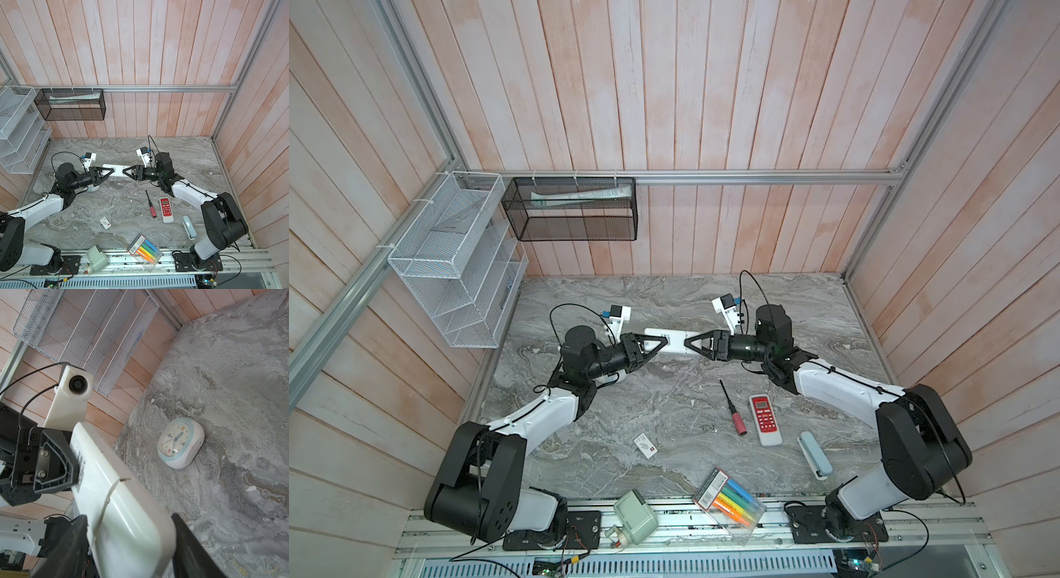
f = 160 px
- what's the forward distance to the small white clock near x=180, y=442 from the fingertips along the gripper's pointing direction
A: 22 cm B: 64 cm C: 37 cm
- A: 22 cm
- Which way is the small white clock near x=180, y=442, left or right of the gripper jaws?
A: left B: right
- B: right
